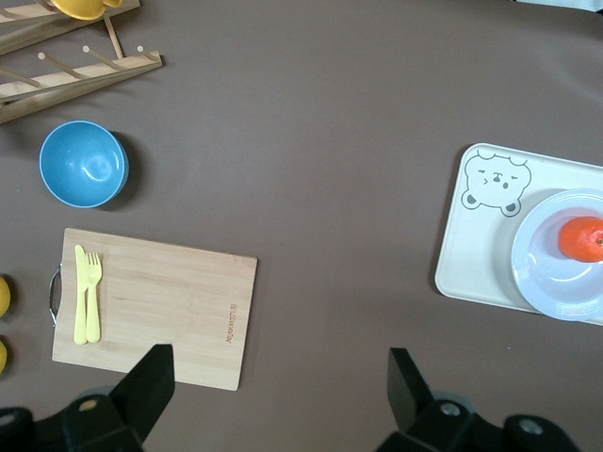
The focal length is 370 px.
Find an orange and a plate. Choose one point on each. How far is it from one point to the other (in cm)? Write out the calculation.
Orange: at (584, 238), depth ≈ 56.3 cm
Plate: at (533, 276), depth ≈ 63.1 cm
Difference in the image plane ≈ 7.7 cm
Depth difference = 63.1 - 56.3 = 6.8 cm
Distance = sqrt(difference in the image plane^2 + depth difference^2) = sqrt(7.7^2 + 6.8^2) = 10.3 cm
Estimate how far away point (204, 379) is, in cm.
63.7
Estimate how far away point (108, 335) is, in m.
0.631
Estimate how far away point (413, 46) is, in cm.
60.1
